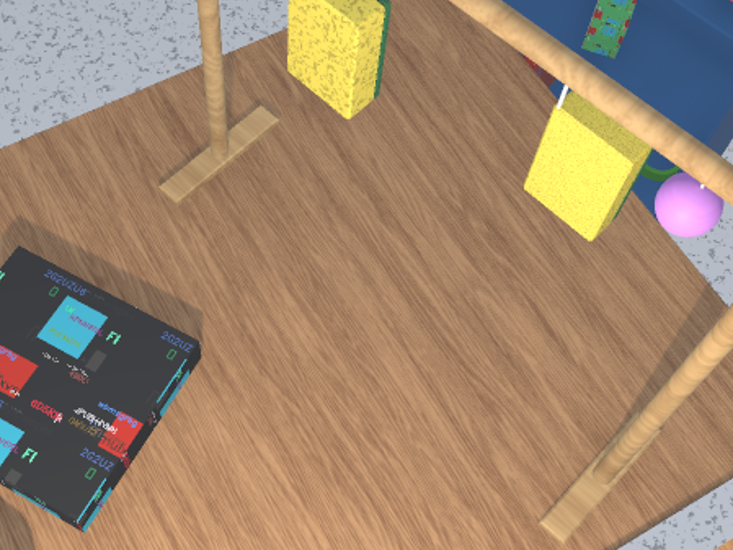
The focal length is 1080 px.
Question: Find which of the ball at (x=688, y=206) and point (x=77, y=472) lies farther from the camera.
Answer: point (x=77, y=472)

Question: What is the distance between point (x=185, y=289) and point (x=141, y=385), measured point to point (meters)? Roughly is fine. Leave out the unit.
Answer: 0.14

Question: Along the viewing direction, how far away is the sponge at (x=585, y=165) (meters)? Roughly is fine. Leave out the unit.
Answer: 0.76

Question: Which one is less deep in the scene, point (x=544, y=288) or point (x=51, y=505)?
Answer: point (x=51, y=505)

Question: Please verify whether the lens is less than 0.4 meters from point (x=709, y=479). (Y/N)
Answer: N.

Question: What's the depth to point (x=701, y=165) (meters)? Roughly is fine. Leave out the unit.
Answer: 0.67

